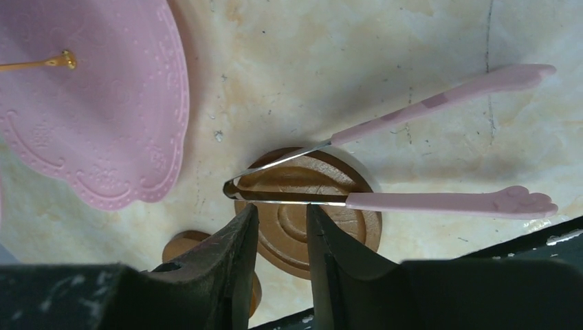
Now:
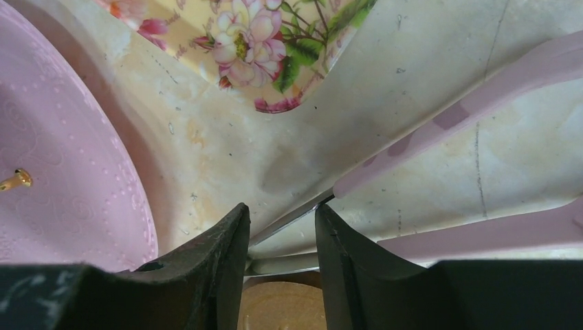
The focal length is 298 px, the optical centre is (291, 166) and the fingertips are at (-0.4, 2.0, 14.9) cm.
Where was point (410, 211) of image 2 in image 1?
[422, 87]
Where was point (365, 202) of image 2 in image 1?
[380, 79]
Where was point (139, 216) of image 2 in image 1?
[173, 94]
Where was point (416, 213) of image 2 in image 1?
[427, 92]
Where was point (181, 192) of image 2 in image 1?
[213, 73]
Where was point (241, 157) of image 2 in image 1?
[273, 35]
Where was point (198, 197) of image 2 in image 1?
[227, 78]
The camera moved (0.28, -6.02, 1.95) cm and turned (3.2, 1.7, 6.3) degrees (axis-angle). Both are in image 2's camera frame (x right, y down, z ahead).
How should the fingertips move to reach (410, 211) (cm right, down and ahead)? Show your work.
Same point in image 1: (422, 87)
Lens distortion: small
With the camera's turn undone = (422, 87) rotated by (-3.2, -1.7, -6.3) degrees = (402, 92)
Parallax in y = 92 - 211 = -119 px
Pixels from centre = 92 - 166 = -74 px
Depth = (focal length * move down - pixels from centre * move ahead) / parallax = (298 * (-6.02) - (-74) * 1.95) / (-119) = (-1793.96 - (-144.3)) / (-119) = -1649.66 / (-119) = 13.9 cm
Right of the camera = (x - centre x) * depth / focal length = (410 - 291) * 13.9 / 298 = 5.6 cm
Down from the camera = (y - centre y) * depth / focal length = (211 - 166) * 13.9 / 298 = 2.1 cm
Offset = (right, down, depth) - fingertips = (5.6, 2.1, 13.9) - (-0.4, 2.0, 14.9) = (6.0, 0.1, -1.0) cm
Between the fingers? no
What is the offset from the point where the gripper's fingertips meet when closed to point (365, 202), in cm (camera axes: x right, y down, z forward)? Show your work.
Same point in image 1: (380, 79)
Lens distortion: small
With the camera's turn undone = (380, 79) rotated by (-3.2, -1.7, -6.3) degrees = (360, 89)
Parallax in y = 89 - 202 = -113 px
Pixels from centre = 89 - 166 = -77 px
Depth = (focal length * move down - pixels from centre * move ahead) / parallax = (298 * (-6.02) - (-77) * 1.95) / (-113) = (-1793.96 - (-150.15)) / (-113) = -1643.81 / (-113) = 14.5 cm
Right of the camera = (x - centre x) * depth / focal length = (365 - 291) * 14.5 / 298 = 3.6 cm
Down from the camera = (y - centre y) * depth / focal length = (202 - 166) * 14.5 / 298 = 1.8 cm
Offset = (right, down, depth) - fingertips = (3.6, 1.8, 14.5) - (-0.4, 2.0, 14.9) = (4.0, -0.2, -0.4) cm
Between the fingers? maybe
